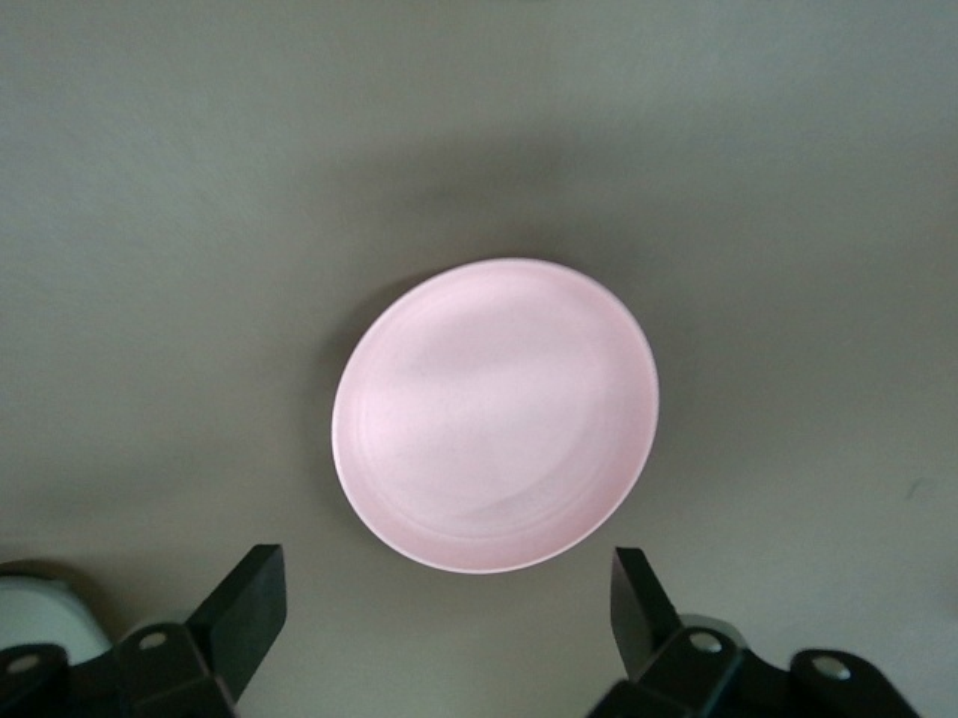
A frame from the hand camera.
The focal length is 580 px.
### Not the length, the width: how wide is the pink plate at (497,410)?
about 19.7 cm

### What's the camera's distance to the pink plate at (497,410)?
about 36.5 cm

